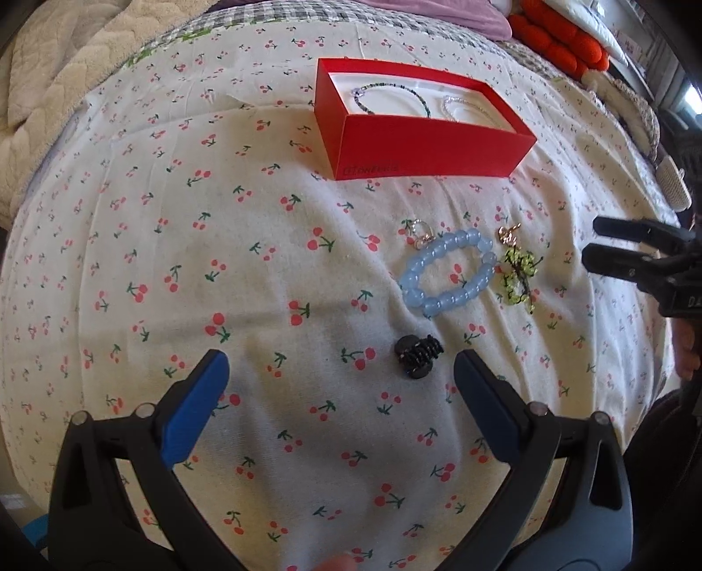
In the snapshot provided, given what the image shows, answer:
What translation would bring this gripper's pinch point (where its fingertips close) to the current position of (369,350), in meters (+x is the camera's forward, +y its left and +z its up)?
(0.009, -0.016, -0.004)

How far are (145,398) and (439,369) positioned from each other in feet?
0.558

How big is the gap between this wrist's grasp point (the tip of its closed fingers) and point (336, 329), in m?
0.013

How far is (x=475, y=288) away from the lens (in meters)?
0.163

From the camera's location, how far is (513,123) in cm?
18.5

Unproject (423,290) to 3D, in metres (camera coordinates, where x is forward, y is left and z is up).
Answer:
(0.161, -0.052, -0.008)

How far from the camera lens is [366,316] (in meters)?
0.147

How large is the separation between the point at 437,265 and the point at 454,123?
98 mm

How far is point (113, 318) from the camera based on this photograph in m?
0.127

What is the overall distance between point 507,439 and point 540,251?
18.7 cm

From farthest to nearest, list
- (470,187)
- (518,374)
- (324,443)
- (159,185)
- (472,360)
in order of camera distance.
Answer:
(470,187) > (159,185) > (518,374) > (324,443) > (472,360)

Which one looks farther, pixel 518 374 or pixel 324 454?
pixel 518 374

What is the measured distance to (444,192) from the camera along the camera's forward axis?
19.0 cm

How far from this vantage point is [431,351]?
0.430 ft

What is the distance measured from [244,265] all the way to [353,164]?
97 millimetres

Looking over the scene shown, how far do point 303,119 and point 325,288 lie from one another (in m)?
0.155

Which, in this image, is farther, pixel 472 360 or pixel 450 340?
pixel 450 340

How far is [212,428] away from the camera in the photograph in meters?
0.113

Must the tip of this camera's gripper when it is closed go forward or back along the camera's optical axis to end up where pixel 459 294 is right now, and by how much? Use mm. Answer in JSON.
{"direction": "forward", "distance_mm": 30}

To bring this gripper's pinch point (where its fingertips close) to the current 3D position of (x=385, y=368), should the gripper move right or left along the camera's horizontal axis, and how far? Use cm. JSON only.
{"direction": "right", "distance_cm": 2.5}

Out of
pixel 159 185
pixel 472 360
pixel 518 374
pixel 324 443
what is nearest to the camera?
pixel 472 360

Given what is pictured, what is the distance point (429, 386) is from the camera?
136 millimetres

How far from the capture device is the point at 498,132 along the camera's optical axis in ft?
0.516

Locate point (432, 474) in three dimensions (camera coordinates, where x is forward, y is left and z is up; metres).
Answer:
(0.112, -0.051, -0.108)

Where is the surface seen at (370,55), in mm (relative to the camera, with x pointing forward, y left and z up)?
(270, -42, 296)

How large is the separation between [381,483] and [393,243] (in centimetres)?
14.3

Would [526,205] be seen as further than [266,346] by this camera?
Yes
